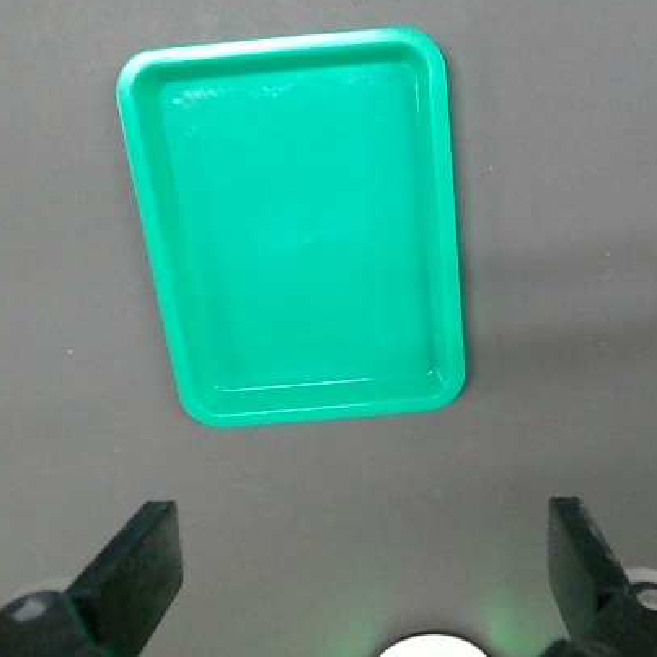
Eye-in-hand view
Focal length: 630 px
Q1. Is the breadth of the green tray smaller than 60 cm?
A1. Yes

Q2. Tell me the distance from the viewpoint to the green tray. Round it.
A2. 54 cm from the camera.

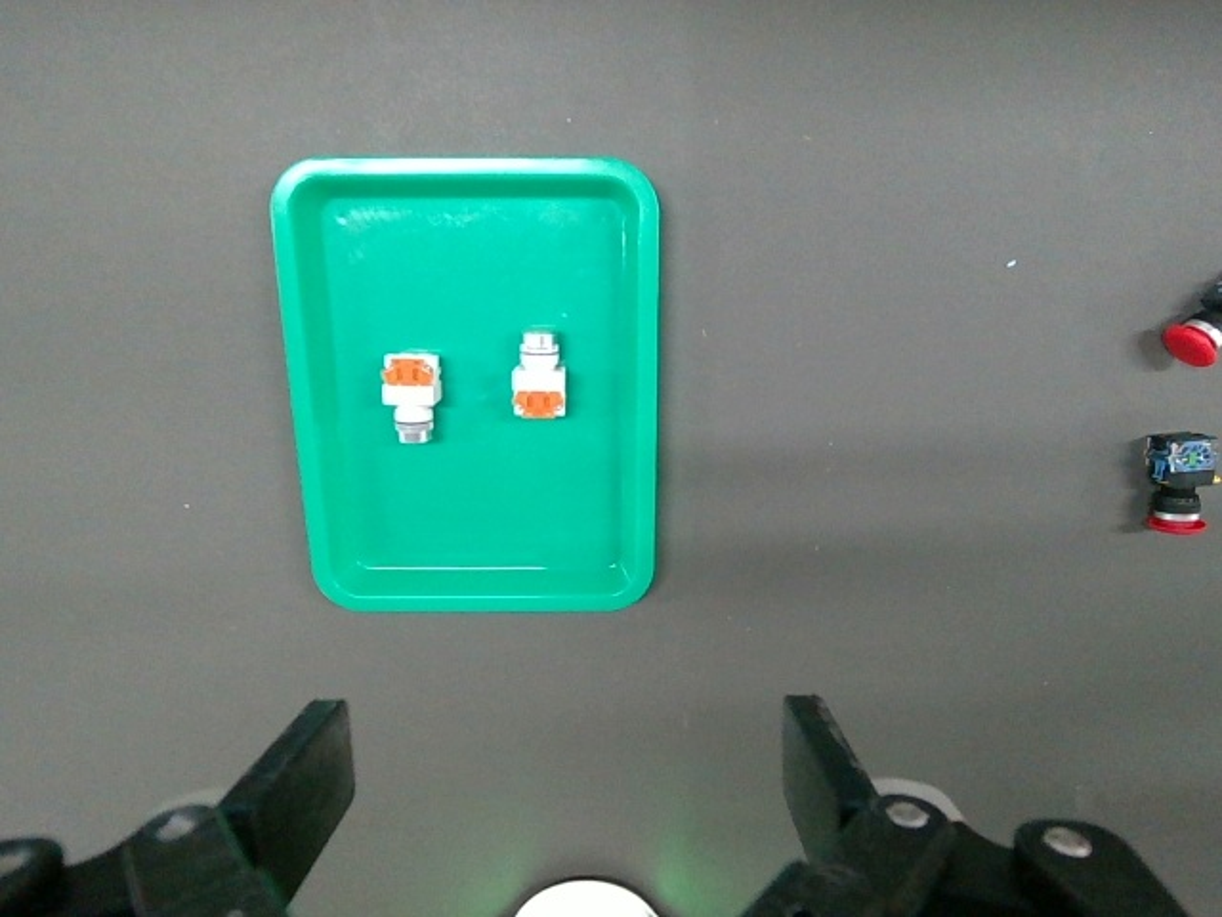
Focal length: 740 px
Q3. Tell me the distance from the viewpoint to the green tray. Round it.
A3. 53 cm from the camera.

